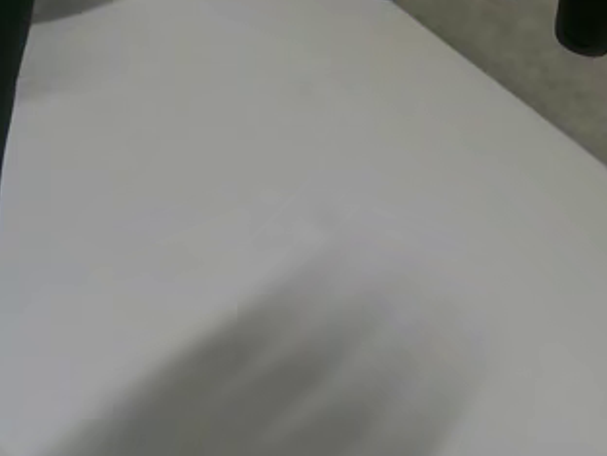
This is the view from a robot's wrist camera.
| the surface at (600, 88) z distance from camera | 62.0 centimetres. |
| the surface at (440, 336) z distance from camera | 34.8 centimetres. |
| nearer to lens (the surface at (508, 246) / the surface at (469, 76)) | The surface at (508, 246). |
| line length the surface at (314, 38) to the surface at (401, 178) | 15.1 centimetres. |
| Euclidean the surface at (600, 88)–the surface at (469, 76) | 10.8 centimetres. |
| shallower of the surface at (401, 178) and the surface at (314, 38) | The surface at (401, 178). |
